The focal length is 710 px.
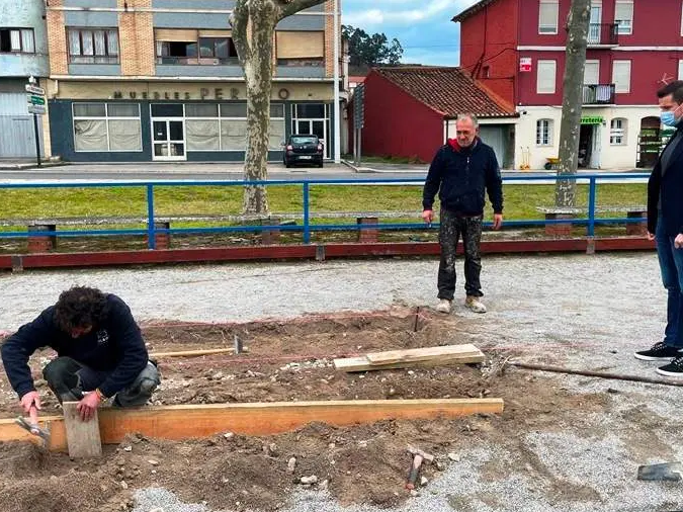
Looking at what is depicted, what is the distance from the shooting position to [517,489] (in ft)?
11.5

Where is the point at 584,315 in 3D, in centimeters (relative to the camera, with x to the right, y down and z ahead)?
(236, 57, 683)

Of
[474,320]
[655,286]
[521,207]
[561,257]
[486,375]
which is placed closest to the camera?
[486,375]

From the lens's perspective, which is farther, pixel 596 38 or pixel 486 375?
pixel 596 38

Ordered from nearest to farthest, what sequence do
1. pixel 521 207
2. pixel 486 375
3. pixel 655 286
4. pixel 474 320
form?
pixel 486 375 < pixel 474 320 < pixel 655 286 < pixel 521 207

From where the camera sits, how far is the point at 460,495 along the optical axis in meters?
3.46

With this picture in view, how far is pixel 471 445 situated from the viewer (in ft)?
12.9

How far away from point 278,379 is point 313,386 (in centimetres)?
28

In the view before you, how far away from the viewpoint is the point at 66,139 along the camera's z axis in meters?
34.5

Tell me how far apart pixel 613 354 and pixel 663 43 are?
36.3 metres

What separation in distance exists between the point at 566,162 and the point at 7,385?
10.7 meters

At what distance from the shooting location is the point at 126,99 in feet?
114

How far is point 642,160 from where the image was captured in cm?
3626

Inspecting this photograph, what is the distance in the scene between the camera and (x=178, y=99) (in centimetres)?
3495

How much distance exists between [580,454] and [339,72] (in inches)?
1349

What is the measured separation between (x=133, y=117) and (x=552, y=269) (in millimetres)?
29456

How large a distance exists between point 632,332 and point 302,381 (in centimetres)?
309

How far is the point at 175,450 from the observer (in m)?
3.85

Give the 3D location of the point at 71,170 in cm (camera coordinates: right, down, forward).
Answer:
(-1028, -326, 2708)

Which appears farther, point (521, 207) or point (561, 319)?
point (521, 207)

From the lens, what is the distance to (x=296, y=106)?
35543 mm

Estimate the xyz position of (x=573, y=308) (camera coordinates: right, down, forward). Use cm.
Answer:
(235, 53, 715)

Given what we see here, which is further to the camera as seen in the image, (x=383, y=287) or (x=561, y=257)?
(x=561, y=257)
